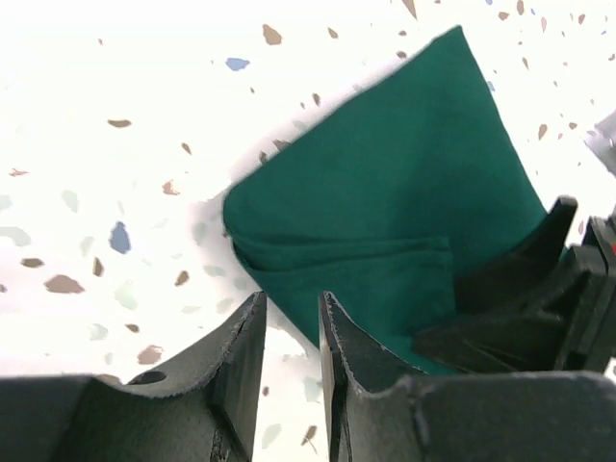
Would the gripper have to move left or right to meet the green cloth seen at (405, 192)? Right
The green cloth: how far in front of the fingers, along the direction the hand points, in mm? Roughly 140mm
